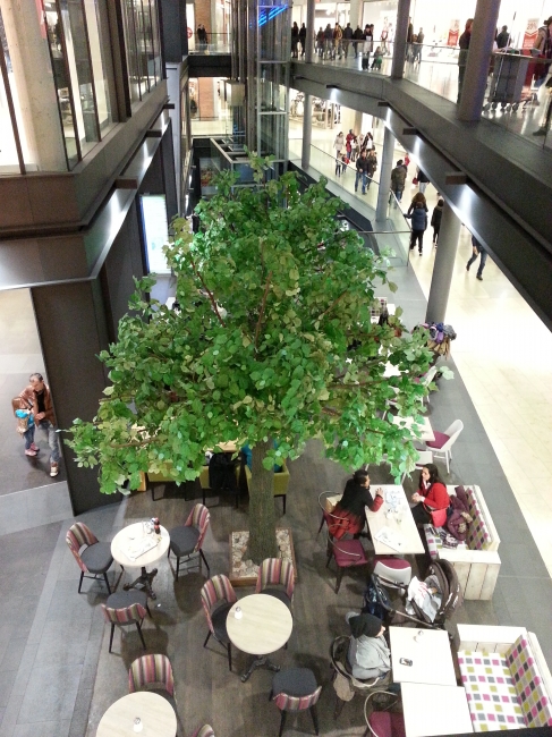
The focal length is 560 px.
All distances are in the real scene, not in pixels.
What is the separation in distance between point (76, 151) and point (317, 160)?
1720cm

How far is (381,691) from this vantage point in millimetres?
5340

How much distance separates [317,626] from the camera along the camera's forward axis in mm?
6199

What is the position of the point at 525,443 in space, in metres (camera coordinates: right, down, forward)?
(4.11, 1.24, 9.18)

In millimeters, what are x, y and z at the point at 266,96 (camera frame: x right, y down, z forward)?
(-326, -9755, 20000)

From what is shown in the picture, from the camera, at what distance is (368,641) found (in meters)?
5.23

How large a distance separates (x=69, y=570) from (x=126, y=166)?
17.8 feet

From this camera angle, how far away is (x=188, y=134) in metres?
22.1

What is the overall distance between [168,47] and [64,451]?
15913 millimetres

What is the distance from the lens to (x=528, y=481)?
27.4 ft

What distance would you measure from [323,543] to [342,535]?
633 millimetres

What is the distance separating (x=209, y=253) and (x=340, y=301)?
1.22m

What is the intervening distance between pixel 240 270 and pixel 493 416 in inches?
270

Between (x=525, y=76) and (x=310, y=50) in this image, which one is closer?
(x=525, y=76)

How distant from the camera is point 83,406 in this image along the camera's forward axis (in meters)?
7.05

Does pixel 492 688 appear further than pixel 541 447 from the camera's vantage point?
No

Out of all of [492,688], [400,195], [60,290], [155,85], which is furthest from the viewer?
[400,195]

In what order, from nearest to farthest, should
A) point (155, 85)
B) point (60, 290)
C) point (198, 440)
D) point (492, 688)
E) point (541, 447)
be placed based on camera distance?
point (198, 440) < point (492, 688) < point (60, 290) < point (541, 447) < point (155, 85)

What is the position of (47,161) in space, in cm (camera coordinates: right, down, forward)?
(-217, -196, 527)

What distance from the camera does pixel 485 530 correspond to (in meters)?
6.56

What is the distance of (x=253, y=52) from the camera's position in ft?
63.9

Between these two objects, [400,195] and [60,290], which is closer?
[60,290]

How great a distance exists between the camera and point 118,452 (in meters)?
4.22
